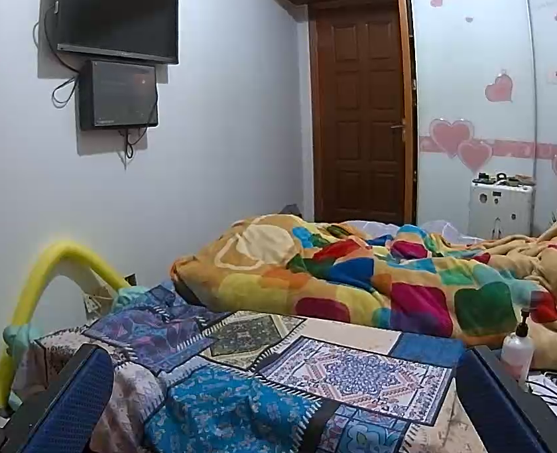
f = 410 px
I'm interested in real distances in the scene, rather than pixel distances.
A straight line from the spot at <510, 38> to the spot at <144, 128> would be 2.18 m long.
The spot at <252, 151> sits 2.73 m from the camera.
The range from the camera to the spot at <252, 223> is 1.35 m.
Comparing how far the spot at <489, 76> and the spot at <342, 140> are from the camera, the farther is the spot at <342, 140>.
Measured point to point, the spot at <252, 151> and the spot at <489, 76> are 1.63 m apart.
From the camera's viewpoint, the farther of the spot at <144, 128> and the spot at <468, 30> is the spot at <468, 30>.
